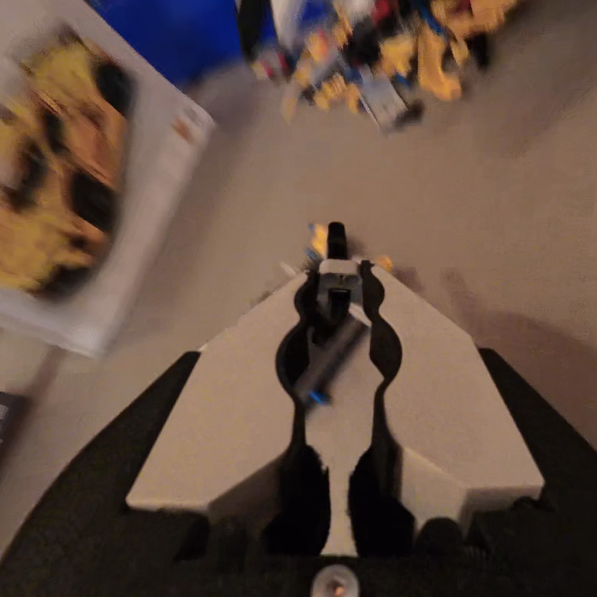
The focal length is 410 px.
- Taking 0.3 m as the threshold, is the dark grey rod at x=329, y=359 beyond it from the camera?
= no
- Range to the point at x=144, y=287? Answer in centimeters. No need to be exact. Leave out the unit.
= 37
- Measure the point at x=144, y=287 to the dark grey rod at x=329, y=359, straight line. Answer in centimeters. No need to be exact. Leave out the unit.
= 22
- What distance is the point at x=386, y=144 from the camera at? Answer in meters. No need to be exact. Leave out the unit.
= 0.27
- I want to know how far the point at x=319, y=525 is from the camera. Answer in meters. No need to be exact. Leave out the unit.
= 0.18
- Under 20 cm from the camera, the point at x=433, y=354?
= yes
